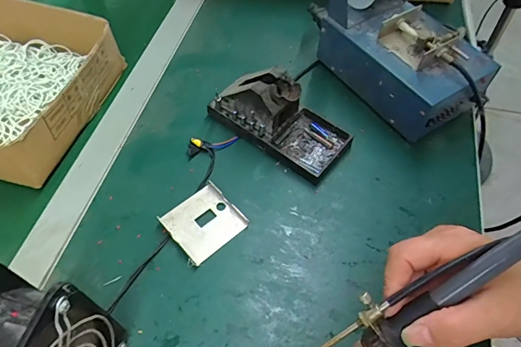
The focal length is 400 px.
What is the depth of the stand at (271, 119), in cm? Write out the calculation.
Edges: (231, 83), (338, 159)
True span ≈ 14.8 cm
Apparent span = √((338 − 231)² + (159 − 83)²) = 131 px
Distance = focal length × true span / apparent span = 400 × 14.8 / 131 = 45.2 cm
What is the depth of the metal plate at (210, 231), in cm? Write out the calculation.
Edges: (176, 243), (228, 200)
True span ≈ 6.8 cm
Apparent span = √((228 − 176)² + (243 − 200)²) = 67 px
Distance = focal length × true span / apparent span = 400 × 6.8 / 67 = 40.6 cm
